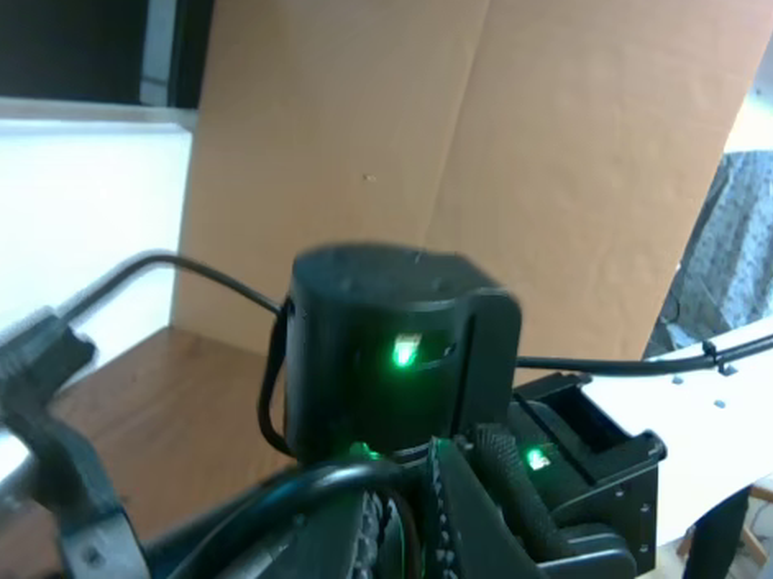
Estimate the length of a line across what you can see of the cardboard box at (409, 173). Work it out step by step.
True size ≈ 83.4 cm
Opposite edges: (191, 173), (713, 173)
Apparent size = 713 − 191 = 522 px
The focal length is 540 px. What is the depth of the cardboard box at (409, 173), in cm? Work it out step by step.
Depth = focal length × true size / apparent size = 540 × 83.4 / 522 = 86.3 cm
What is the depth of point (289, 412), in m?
0.158
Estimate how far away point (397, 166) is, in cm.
84.6
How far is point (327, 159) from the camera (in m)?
0.854
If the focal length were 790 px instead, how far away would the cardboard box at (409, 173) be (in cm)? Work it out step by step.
Depth = focal length × true size / apparent size = 790 × 83.4 / 522 = 126.2 cm
